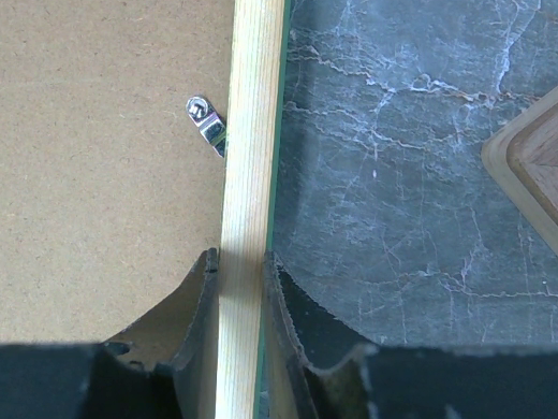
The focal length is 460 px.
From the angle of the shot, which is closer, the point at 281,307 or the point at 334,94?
the point at 281,307

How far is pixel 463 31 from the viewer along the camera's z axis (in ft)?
0.499

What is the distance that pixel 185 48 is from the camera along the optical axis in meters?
0.150

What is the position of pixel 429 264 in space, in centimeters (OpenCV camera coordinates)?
(5.1, 1.9, 16.1)

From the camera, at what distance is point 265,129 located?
13.7 centimetres

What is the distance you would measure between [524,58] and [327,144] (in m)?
0.067

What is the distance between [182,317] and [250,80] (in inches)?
2.98

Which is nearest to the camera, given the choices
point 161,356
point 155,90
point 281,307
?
point 161,356

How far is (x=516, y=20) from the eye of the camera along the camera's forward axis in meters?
0.151

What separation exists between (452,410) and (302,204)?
13.2 cm

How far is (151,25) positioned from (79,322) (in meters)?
0.107

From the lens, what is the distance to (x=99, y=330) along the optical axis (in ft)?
0.533

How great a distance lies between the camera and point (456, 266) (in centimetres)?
16.0

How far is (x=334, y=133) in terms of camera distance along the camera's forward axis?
0.159 metres

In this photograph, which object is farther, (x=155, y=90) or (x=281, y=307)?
(x=155, y=90)

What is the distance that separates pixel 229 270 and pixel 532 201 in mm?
90

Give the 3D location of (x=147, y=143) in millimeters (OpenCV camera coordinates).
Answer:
(-45, -22, 154)

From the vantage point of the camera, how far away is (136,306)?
6.32 inches

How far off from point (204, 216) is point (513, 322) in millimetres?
110

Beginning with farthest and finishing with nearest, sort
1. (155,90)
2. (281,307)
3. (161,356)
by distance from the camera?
(155,90), (281,307), (161,356)

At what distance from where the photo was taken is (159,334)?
3.14 inches

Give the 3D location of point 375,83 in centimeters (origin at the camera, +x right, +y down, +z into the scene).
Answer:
(3.2, -4.2, 15.6)
